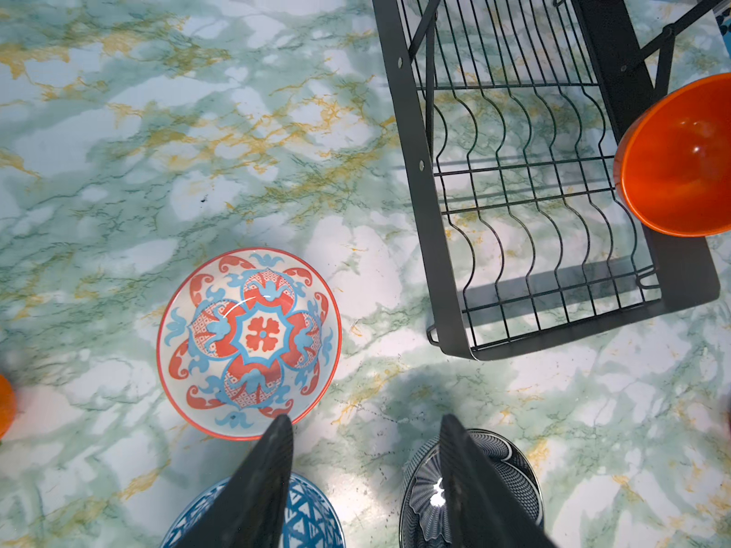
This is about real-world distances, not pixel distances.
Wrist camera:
The vector from the spot at pixel (x=403, y=447) to the spot at pixel (x=498, y=28) has a length of 18 inches.
As the crow flies, the spot at pixel (x=504, y=155) to the spot at pixel (x=243, y=519) is 15 inches.
The spot at pixel (x=608, y=266) lies at a distance from the spot at pixel (x=386, y=235) of about 11 inches.
Looking at the spot at pixel (x=608, y=266) and the spot at pixel (x=403, y=447), the camera sits closer to the spot at pixel (x=403, y=447).
From the viewpoint of this photo, the spot at pixel (x=504, y=155) is 14 inches away.
The distance from the camera to the spot at pixel (x=498, y=28) comes out to 15 inches.
The spot at pixel (x=386, y=235) and the spot at pixel (x=683, y=41) differ in depth, and the closer of them is the spot at pixel (x=386, y=235).
